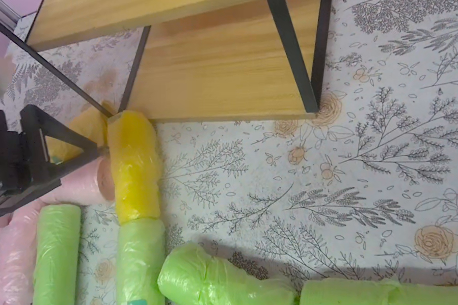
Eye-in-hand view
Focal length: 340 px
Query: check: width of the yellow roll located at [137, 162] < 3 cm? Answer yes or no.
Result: No.
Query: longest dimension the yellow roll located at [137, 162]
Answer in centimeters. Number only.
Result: 13.5
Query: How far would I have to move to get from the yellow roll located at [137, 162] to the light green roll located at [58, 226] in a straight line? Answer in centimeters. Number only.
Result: 13.9
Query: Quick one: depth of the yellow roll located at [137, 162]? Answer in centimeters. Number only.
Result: 41.7
